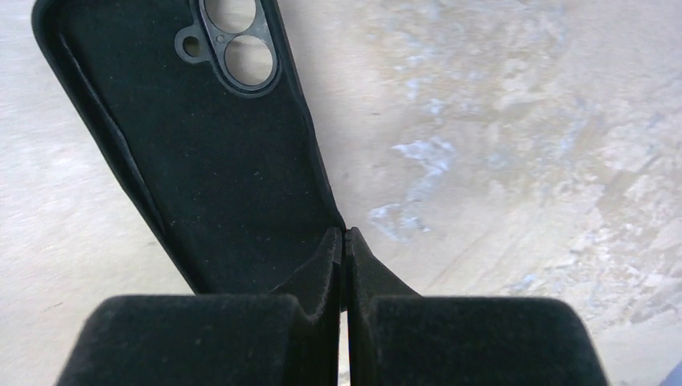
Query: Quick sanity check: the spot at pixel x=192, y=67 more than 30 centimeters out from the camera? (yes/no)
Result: no
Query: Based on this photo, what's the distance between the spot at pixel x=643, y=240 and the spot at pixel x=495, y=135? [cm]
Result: Around 16.2 centimeters, point to point.
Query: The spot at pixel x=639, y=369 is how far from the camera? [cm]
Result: 33.5 centimeters, roughly.
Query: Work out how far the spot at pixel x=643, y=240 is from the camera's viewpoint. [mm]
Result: 241 millimeters or so.
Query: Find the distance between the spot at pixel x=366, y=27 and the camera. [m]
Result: 0.136 meters from the camera.
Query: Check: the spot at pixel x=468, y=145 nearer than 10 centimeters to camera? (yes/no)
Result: no
